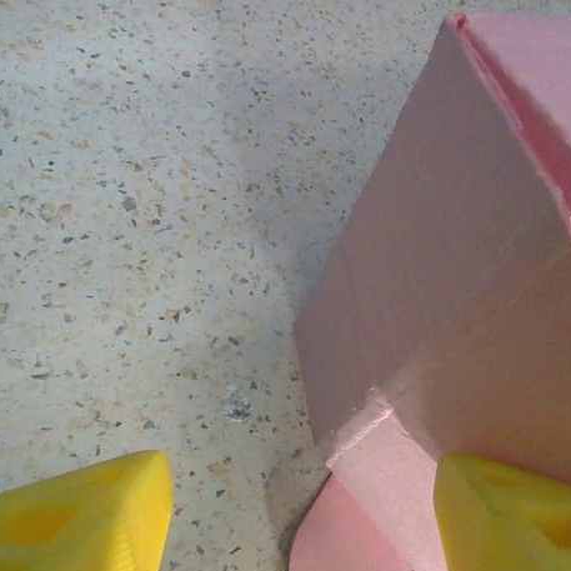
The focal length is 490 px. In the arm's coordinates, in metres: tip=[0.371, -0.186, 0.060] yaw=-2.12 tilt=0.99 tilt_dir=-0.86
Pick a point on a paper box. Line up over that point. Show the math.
Paper box: at (469, 321)
Going straight down, the gripper lands at: (227, 494)
Offset right in the image ≈ 0.015 m
Offset up in the image ≈ 0.022 m
Image right, in the arm's axes = (cos(yaw), sin(yaw)) = (cos(-2.12), sin(-2.12)) = (-0.522, -0.853)
Image up, in the arm's axes = (-sin(yaw), cos(yaw)) = (0.853, -0.522)
Move = offset right · image right + offset up · image up = 0.015 · (-0.522, -0.853) + 0.022 · (0.853, -0.522) = (0.011, -0.024) m
Target = tip + move = (0.371, -0.186) + (0.011, -0.024) = (0.382, -0.210) m
Length of the move = √(0.011² + (-0.024)²) = 0.026 m
Lined up before the move (within 0.02 m)? 0.026 ≥ 0.02, so no
